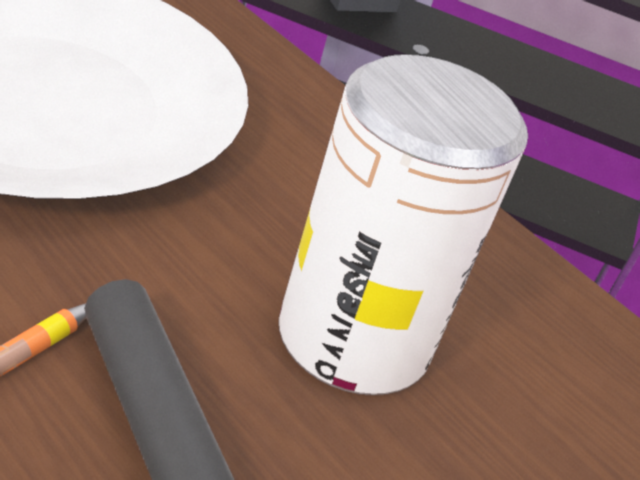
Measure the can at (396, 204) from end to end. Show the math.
Physical size ≈ 13.2 cm
Edge pixels: (320, 379), (457, 65)
Size in the image = √((457 - 320)² + (379 - 65)²) = 343 px
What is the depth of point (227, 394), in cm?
38.8
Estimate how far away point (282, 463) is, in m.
0.369
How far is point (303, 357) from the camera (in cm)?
39.9
